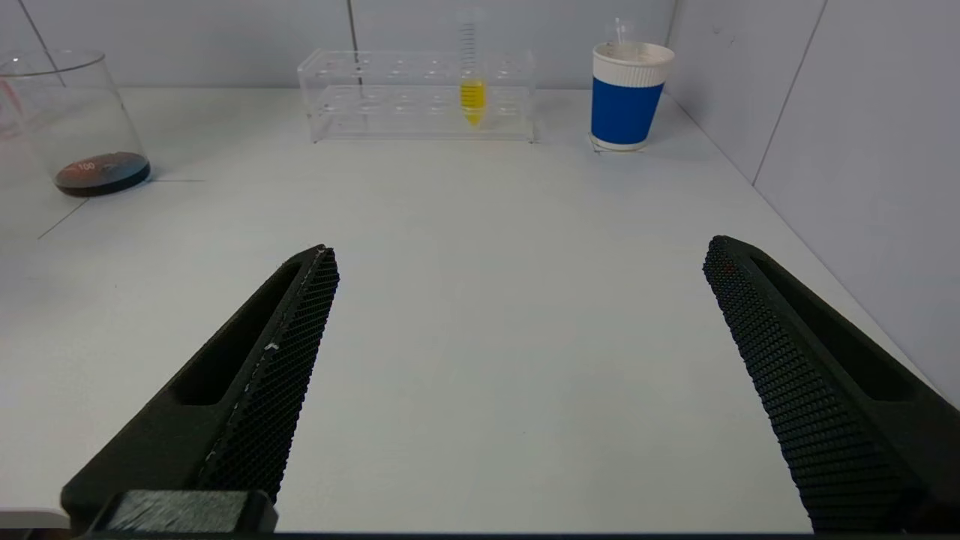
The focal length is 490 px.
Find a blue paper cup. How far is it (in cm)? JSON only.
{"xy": [631, 64], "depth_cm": 44.1}
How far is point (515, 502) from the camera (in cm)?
21.5
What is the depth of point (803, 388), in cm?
8.5
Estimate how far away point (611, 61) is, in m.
0.45
